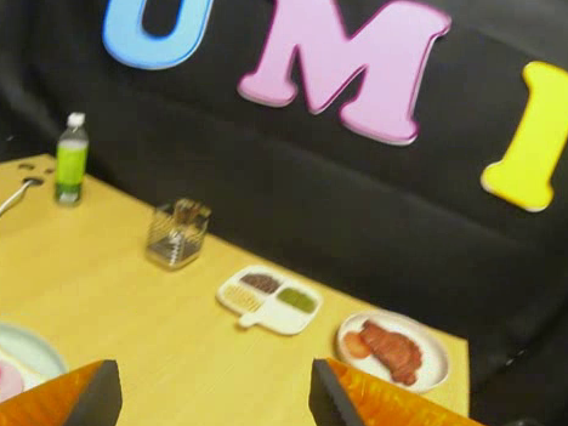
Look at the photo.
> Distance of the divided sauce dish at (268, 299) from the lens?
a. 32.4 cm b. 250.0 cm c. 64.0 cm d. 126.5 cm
c
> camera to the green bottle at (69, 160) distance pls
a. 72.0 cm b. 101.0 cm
a
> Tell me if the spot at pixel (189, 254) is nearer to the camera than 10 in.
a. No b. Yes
a
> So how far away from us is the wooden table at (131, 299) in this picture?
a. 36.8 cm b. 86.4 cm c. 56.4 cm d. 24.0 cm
c
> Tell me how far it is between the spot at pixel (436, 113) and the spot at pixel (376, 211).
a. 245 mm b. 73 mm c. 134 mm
a
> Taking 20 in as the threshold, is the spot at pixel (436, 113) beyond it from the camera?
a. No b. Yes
b
